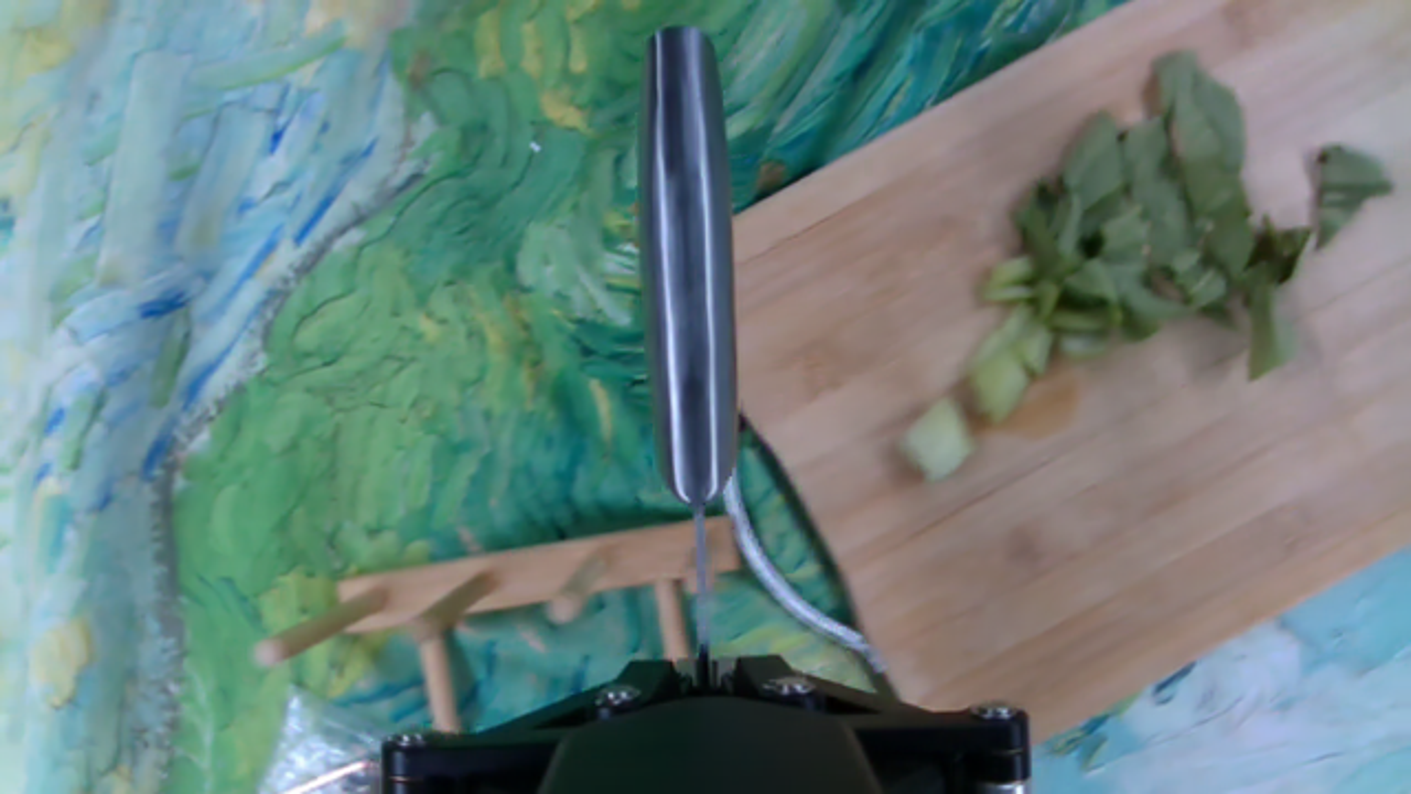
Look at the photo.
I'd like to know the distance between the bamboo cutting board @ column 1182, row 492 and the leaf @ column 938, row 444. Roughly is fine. about 0.09 m
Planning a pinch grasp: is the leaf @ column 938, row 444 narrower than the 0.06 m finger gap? yes
